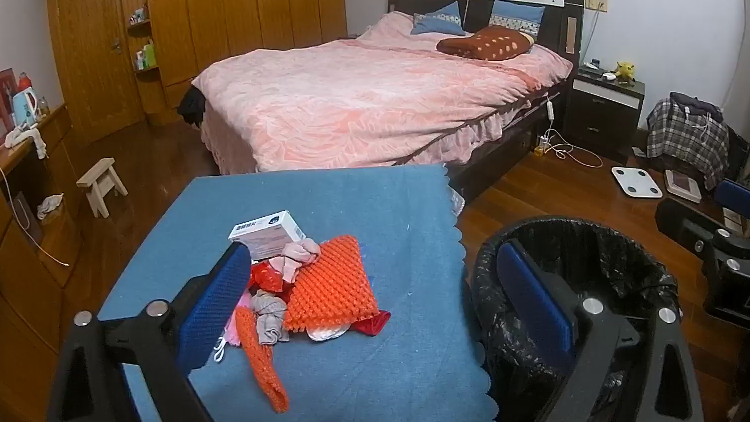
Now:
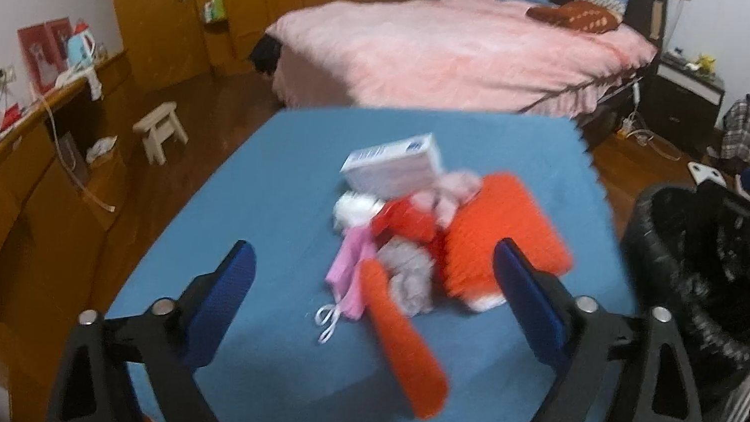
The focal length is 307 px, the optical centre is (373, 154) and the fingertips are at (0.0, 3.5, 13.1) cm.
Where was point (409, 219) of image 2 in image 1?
[264, 277]
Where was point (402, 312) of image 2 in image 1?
[262, 341]
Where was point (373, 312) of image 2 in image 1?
[241, 341]
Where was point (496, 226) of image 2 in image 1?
[321, 282]
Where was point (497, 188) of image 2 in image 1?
[335, 250]
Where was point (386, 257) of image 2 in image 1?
[253, 303]
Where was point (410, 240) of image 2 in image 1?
[267, 291]
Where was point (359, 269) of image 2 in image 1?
[235, 312]
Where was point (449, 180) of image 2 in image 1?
[291, 248]
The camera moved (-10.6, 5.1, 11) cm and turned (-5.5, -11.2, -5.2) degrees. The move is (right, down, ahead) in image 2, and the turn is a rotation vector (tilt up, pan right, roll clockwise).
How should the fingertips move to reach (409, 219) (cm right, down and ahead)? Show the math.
In image 1: (264, 277)
Lens distortion: too large to triangulate
Depth by eye ≈ 25.8 cm
Right of the camera ≈ 3.1 cm
Down from the camera ≈ 5.6 cm
From the fingertips = (right, down, depth) - fingertips = (3.1, 5.6, 25.8) - (0.0, 3.5, 13.1) = (3.1, 2.1, 12.7) cm
Would closing now pinch that exact spot? no
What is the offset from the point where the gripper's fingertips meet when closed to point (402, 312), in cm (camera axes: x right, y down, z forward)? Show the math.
In image 1: (262, 341)
Lens distortion: too large to triangulate
Depth by eye ≈ 21.7 cm
Right of the camera ≈ 2.2 cm
Down from the camera ≈ 12.4 cm
From the fingertips = (right, down, depth) - fingertips = (2.2, 12.4, 21.7) - (0.0, 3.5, 13.1) = (2.2, 8.9, 8.6) cm
Would closing now pinch that exact spot? no
